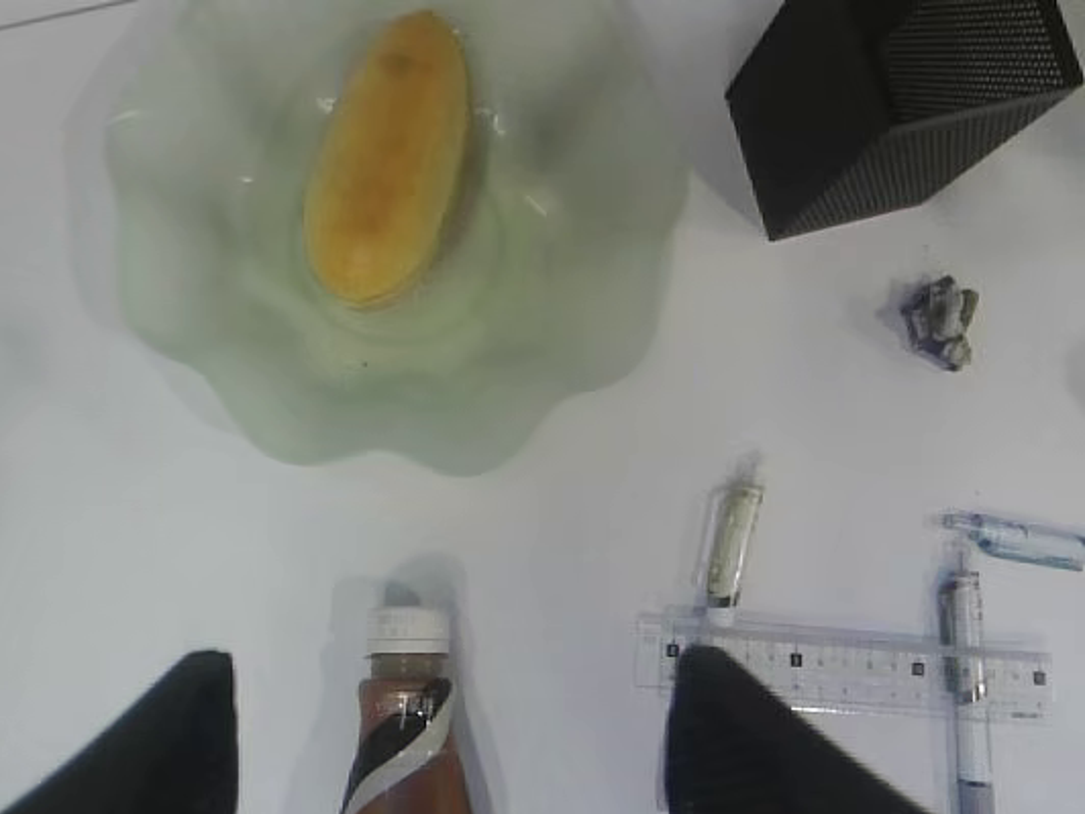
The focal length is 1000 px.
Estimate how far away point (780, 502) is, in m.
0.426
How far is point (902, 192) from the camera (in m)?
0.418
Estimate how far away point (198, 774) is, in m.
0.103
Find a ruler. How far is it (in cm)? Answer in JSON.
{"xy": [833, 672], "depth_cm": 41.3}
